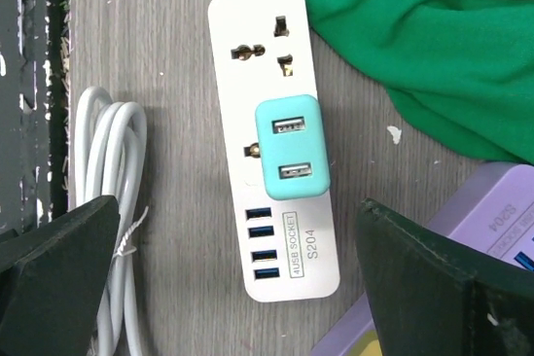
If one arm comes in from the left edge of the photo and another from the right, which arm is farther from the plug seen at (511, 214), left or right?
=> left
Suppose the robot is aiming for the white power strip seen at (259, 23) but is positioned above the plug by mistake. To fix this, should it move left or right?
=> left
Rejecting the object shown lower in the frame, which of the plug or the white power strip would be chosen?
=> the white power strip
